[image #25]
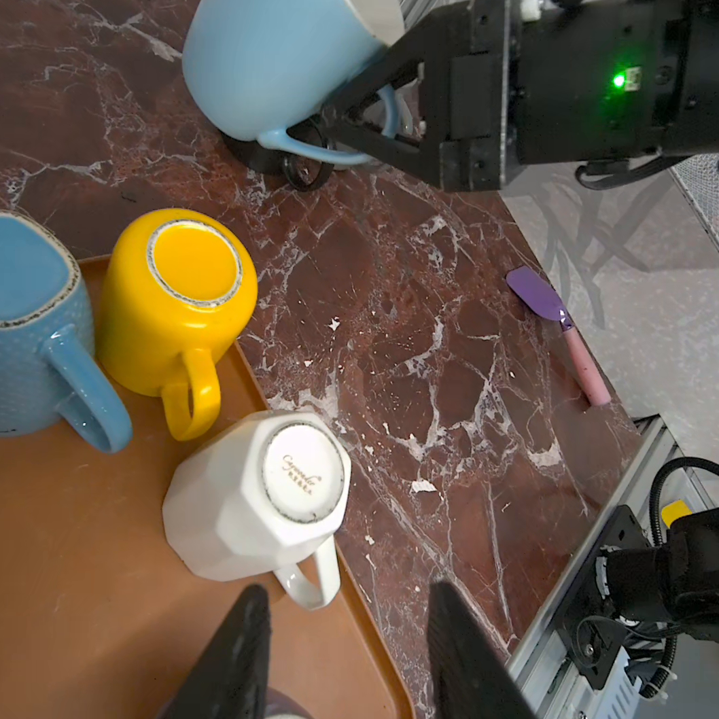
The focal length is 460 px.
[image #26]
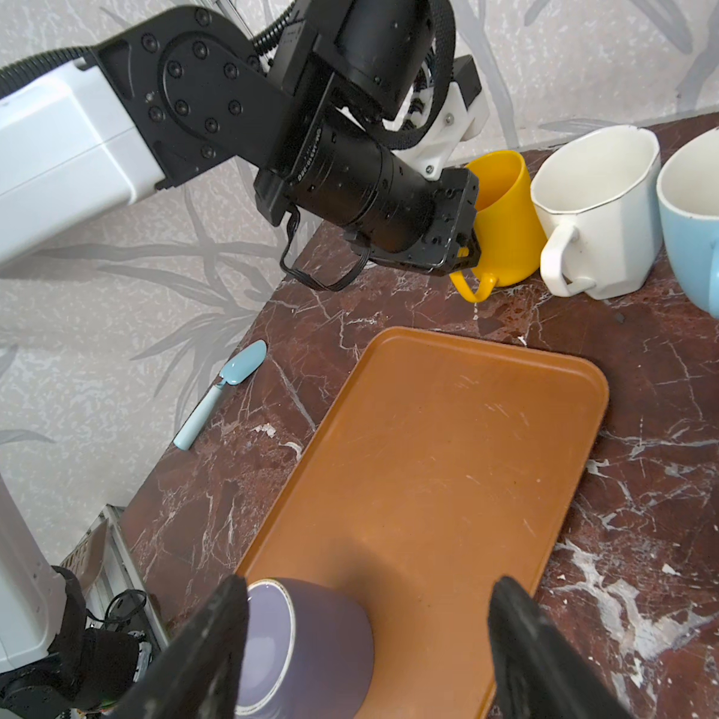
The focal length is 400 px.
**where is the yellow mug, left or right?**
Right

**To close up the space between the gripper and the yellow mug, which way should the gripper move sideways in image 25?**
Left

